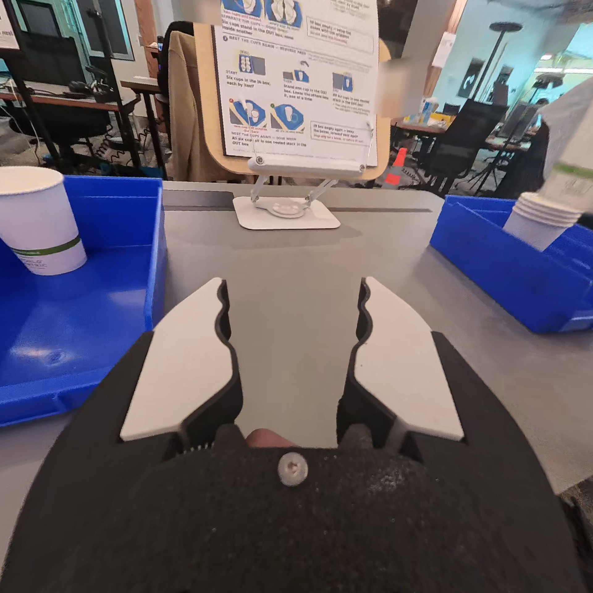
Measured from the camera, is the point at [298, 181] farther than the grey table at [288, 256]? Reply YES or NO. YES.
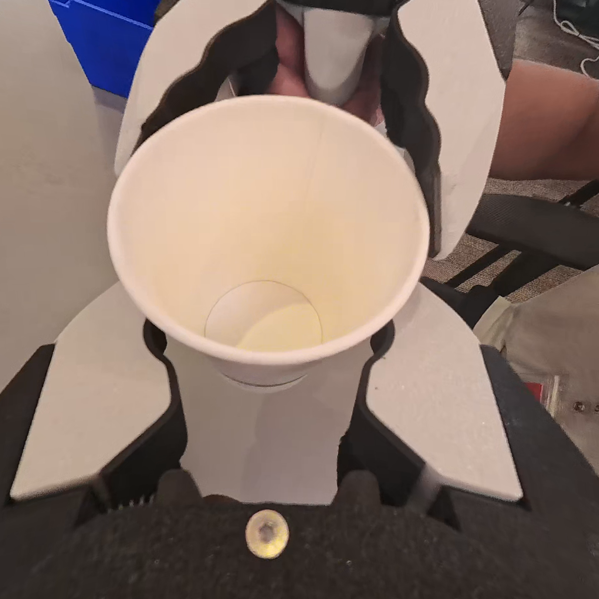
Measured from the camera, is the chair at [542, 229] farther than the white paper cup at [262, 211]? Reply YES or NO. YES.
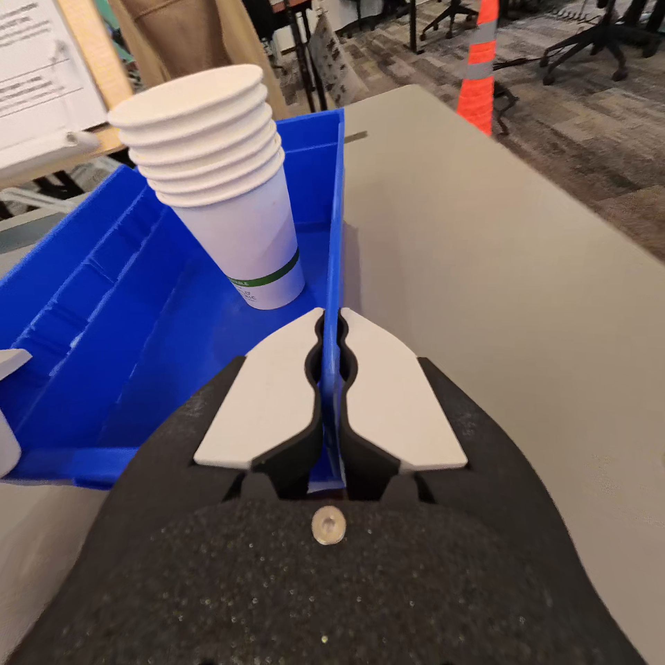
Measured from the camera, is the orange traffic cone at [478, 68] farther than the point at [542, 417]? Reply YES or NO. YES.
